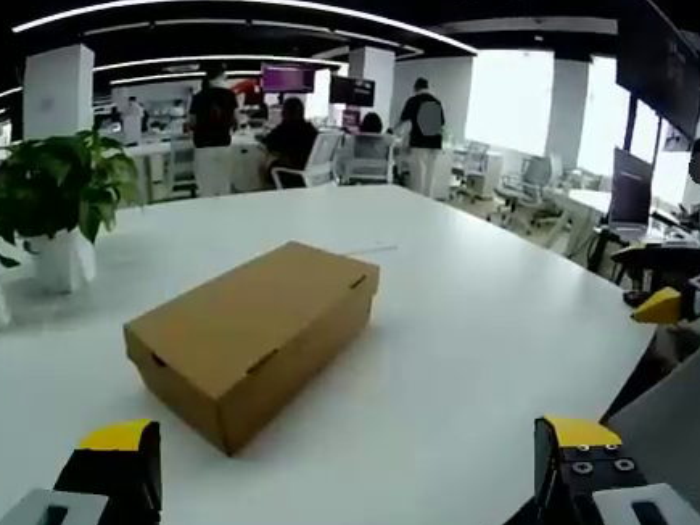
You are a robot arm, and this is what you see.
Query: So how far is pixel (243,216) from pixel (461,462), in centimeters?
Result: approx. 82.6 centimeters
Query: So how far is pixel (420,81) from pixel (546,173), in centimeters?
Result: approx. 198.2 centimeters
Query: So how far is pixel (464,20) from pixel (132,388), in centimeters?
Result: approx. 572.4 centimeters
